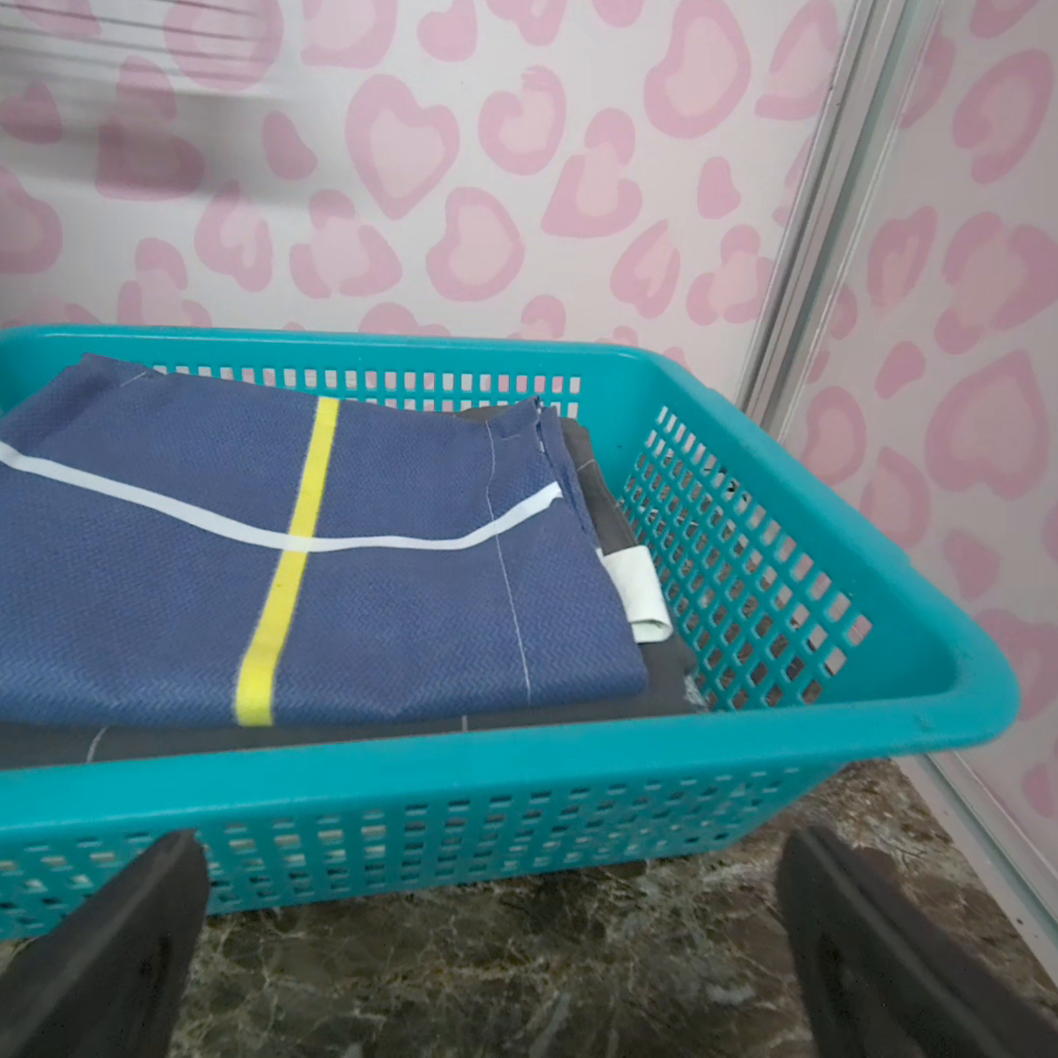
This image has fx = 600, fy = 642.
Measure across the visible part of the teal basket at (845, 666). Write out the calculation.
Real span ≈ 24.7 cm
Opposite edges: (273, 333), (341, 897)
Apparent span = √((341 - 273)² + (897 - 333)²) = 568 px
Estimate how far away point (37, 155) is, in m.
0.384
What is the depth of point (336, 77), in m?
0.377
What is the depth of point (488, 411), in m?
0.301
